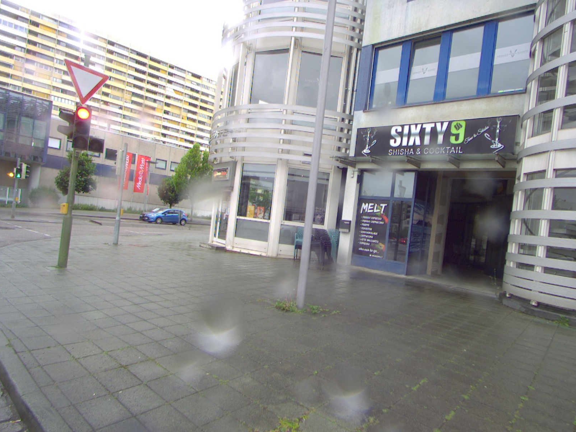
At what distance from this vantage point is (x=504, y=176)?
34.5ft

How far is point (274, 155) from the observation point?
12097 millimetres

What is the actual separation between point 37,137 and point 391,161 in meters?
44.7

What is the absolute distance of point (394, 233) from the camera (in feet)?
35.5

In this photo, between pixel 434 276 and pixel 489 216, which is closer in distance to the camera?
pixel 434 276

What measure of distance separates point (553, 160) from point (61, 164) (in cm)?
5595

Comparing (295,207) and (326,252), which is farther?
(295,207)

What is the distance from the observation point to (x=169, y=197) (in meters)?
53.8

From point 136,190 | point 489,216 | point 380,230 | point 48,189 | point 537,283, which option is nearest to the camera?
point 537,283

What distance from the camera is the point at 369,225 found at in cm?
1140

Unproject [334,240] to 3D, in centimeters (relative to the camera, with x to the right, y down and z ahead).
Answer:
(154, 79, 1170)

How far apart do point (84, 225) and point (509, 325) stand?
70.8ft

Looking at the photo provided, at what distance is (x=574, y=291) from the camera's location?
6.06 metres

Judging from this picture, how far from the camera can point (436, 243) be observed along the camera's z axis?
11.7 m

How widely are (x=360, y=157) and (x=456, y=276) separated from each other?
5338 mm

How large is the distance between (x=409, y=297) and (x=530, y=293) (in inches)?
86.9

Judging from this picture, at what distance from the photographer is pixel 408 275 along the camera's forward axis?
10.5 m

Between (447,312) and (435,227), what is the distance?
5910 millimetres

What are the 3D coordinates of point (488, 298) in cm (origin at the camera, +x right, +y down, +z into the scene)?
(464, 183, 804)

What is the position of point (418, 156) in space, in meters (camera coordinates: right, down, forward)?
(3.47, -1.51, 9.34)

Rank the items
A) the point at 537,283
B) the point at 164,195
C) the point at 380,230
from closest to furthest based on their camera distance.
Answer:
the point at 537,283 < the point at 380,230 < the point at 164,195

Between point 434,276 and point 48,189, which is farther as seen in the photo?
point 48,189

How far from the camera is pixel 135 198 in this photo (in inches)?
2184
